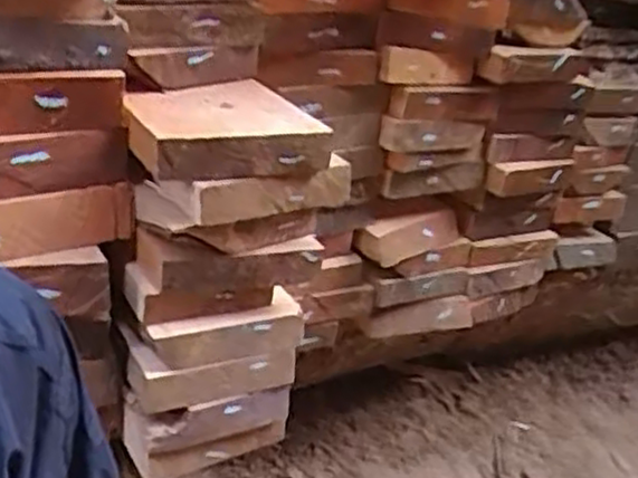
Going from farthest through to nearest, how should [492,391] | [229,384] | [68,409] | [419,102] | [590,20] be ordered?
1. [492,391]
2. [590,20]
3. [419,102]
4. [229,384]
5. [68,409]

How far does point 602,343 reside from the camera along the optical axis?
1281mm

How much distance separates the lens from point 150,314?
60.0 cm

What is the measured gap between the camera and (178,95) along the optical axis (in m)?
0.616

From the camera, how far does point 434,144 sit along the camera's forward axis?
2.580 ft

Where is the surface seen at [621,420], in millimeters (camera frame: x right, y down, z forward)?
(433, 260, 1145)

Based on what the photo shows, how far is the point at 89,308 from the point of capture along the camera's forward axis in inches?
23.18

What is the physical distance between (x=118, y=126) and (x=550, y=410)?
0.796 metres

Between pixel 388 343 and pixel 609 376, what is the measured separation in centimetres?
46.0

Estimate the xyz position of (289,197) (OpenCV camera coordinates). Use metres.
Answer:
(-0.021, -0.030, 0.582)

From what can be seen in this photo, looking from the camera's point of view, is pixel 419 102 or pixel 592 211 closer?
pixel 419 102

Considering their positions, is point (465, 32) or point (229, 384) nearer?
point (229, 384)

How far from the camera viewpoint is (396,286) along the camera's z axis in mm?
843

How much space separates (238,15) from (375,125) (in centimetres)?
18.6

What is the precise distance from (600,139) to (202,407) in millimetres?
562

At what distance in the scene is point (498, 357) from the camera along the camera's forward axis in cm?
125.2

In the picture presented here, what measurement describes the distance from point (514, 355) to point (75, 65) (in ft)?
2.959

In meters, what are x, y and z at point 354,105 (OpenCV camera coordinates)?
(0.033, -0.123, 0.751)

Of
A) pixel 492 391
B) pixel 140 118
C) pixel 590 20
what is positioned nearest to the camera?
pixel 140 118

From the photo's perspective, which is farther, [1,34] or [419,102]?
[419,102]

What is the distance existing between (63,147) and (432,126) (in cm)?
35.9

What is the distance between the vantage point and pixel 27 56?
0.528 m

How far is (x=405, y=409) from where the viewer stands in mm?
1067
